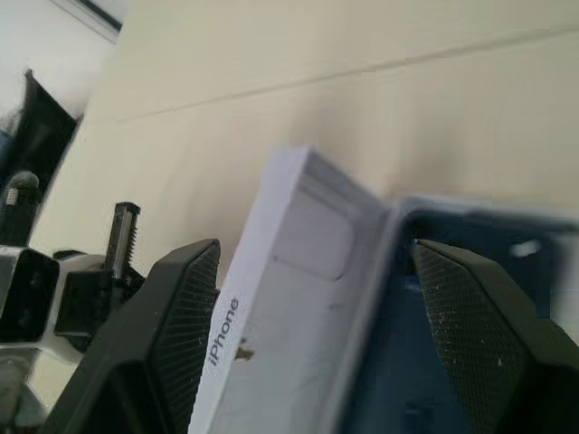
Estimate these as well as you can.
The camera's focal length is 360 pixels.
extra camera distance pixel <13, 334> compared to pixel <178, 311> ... 134 millimetres
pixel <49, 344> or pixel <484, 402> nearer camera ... pixel <484, 402>
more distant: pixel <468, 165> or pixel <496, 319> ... pixel <468, 165>
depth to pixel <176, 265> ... 77 millimetres
